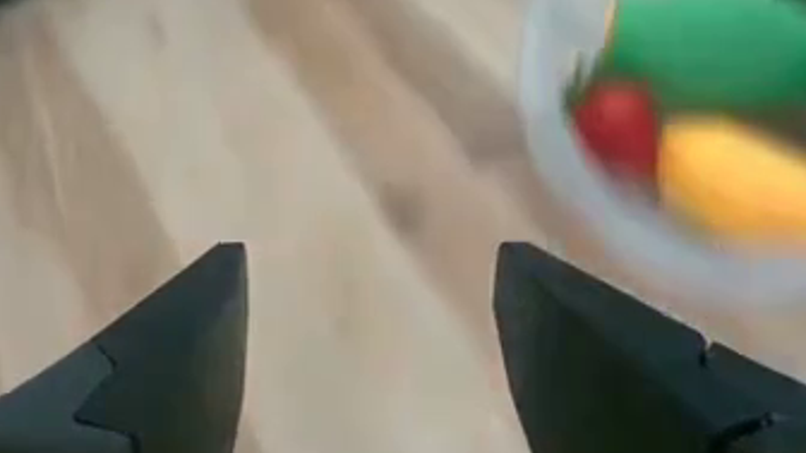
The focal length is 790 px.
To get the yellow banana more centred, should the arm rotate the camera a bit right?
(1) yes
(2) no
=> (1)
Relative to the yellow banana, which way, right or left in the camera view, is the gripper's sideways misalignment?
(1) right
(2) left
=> (2)
